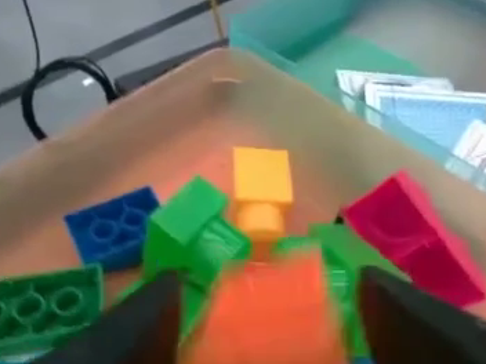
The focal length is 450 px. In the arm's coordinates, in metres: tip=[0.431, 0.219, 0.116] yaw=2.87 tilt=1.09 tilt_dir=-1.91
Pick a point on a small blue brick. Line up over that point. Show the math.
Small blue brick: at (107, 226)
Spot straight below the gripper: (264, 288)
Gap right in the picture ≈ -0.058 m
Gap up in the picture ≈ 0.077 m
Picture right, in the arm's axes = (cos(yaw), sin(yaw)) = (cos(2.87), sin(2.87)) = (-0.963, 0.268)
Picture up, in the arm's axes = (-sin(yaw), cos(yaw)) = (-0.268, -0.963)
Move = gap right × picture right + gap up × picture up = -0.058 × (-0.963, 0.268) + 0.077 × (-0.268, -0.963) = (0.035, -0.090) m
Target = tip + move = (0.431, 0.219) + (0.035, -0.090) = (0.466, 0.129) m
Length of the move = √(0.035² + (-0.090)²) = 0.097 m
Lined up before the move (within 0.02 m)? 0.097 ≥ 0.02, so no
